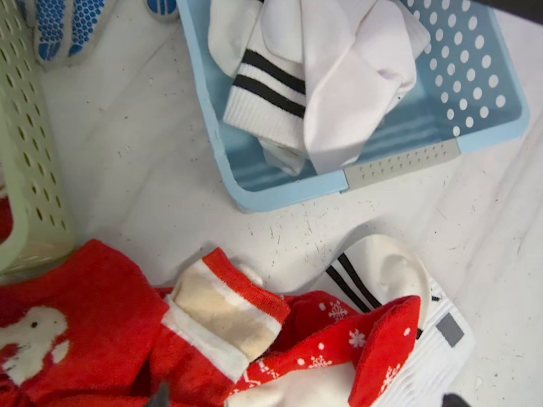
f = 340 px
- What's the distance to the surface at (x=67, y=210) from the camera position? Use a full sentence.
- The z-distance from the camera to the surface at (x=67, y=210) is 242 millimetres.
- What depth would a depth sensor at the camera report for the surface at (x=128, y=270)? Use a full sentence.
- Looking through the camera, the surface at (x=128, y=270) is about 233 millimetres away.
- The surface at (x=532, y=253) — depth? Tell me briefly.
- The depth of the surface at (x=532, y=253) is 286 millimetres.
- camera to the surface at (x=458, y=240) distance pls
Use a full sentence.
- In camera coordinates, the surface at (x=458, y=240) has a depth of 280 millimetres.
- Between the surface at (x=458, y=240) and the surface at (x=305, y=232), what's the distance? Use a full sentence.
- distance from the surface at (x=458, y=240) to the surface at (x=305, y=232) is roughly 139 millimetres
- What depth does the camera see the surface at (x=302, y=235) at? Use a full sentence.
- From where the picture was taken, the surface at (x=302, y=235) is about 267 millimetres away.
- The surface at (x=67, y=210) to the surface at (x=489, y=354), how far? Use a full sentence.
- The vector from the surface at (x=67, y=210) to the surface at (x=489, y=354) has a length of 339 millimetres.
